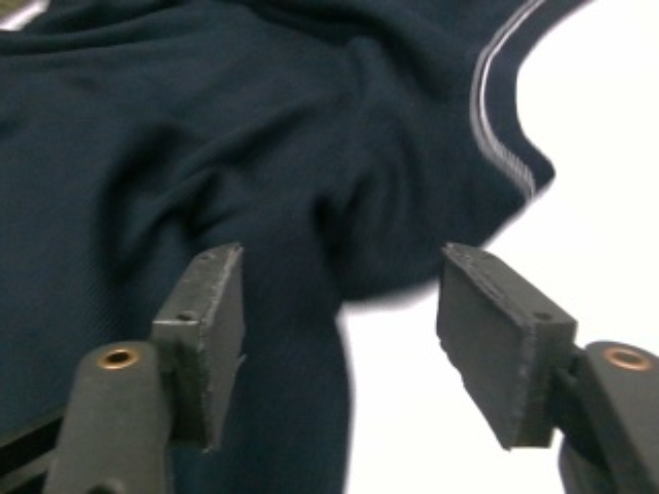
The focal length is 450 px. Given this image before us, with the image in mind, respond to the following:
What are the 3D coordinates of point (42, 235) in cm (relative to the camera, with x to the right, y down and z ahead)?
(-14.1, -0.6, 21.1)

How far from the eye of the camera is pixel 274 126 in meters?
0.23

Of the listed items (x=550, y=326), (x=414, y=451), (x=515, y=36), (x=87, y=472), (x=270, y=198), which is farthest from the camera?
(x=515, y=36)

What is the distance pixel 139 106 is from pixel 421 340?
207 millimetres

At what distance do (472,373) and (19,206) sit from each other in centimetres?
23.9

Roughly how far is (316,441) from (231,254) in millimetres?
94

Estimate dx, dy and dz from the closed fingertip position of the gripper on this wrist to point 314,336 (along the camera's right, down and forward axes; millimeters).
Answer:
(-8, 29, 64)

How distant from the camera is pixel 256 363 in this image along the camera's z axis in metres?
0.17

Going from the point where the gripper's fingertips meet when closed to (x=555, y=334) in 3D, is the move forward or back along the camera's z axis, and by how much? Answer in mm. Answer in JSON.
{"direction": "back", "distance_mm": 41}

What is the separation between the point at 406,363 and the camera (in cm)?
17.3

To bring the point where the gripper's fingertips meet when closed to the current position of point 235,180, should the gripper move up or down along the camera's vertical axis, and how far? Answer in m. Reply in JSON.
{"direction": "up", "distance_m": 0.040}

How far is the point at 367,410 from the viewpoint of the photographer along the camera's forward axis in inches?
6.51

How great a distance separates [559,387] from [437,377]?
0.10 meters

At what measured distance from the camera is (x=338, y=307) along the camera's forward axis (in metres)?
0.18

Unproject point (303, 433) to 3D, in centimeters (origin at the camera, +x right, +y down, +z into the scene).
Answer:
(-0.9, 6.7, 16.0)

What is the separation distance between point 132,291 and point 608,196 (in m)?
0.21

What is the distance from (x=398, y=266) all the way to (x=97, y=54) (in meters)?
0.25

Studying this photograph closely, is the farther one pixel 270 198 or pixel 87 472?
pixel 270 198

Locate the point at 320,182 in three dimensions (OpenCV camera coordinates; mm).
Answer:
(-5, -30, 209)

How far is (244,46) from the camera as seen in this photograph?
0.927ft

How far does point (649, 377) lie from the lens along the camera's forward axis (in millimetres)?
64

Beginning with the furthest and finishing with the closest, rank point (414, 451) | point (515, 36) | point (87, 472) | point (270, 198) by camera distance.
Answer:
point (515, 36) → point (270, 198) → point (414, 451) → point (87, 472)

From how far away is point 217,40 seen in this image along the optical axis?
288 millimetres

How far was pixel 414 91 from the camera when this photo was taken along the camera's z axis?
0.25 metres

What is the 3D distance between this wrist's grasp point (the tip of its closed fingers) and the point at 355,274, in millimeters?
79

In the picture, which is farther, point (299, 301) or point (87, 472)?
point (299, 301)

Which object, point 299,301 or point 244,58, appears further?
point 244,58
